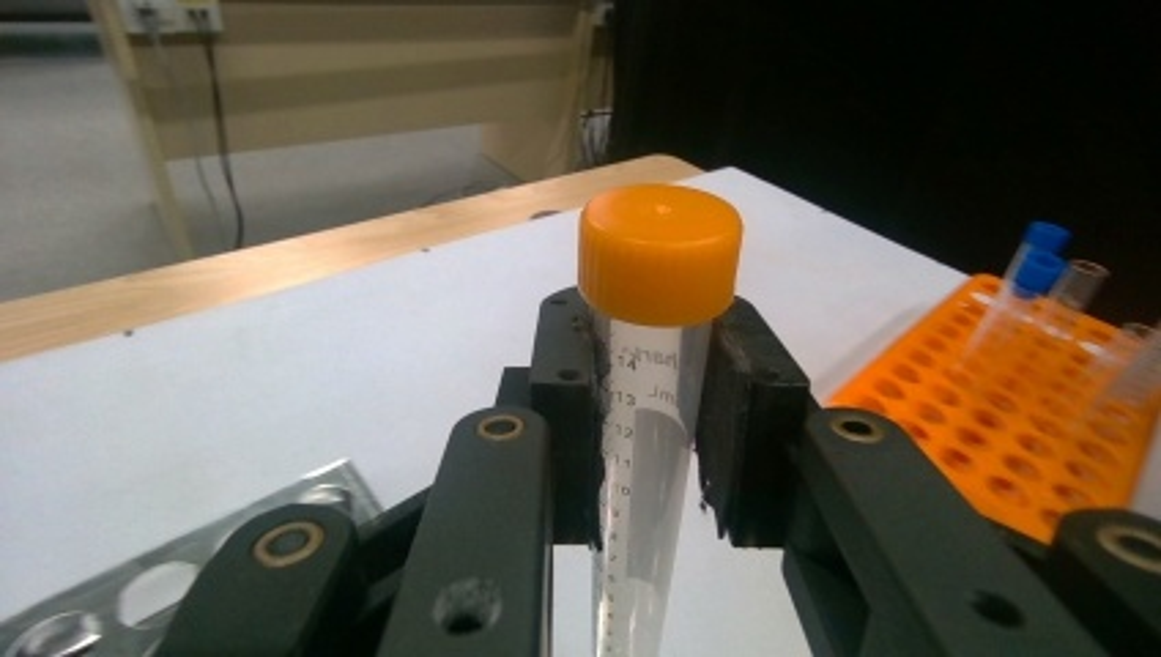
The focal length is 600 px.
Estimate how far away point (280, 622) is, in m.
0.050
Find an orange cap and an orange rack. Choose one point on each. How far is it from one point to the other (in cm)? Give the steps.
Orange cap: pixel (658, 228), depth: about 8.3 cm
Orange rack: pixel (1039, 450), depth: about 29.8 cm
Gap in the image plane: about 23.4 cm
Depth gap = 29.8 - 8.3 = 21.5 cm
Straight-line distance = sqrt(gap in the image plane^2 + depth gap^2) = sqrt(23.4^2 + 21.5^2) = 31.8 cm
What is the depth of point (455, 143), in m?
2.400
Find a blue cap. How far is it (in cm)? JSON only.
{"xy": [1041, 266], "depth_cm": 27.5}
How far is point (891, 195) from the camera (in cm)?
115.8
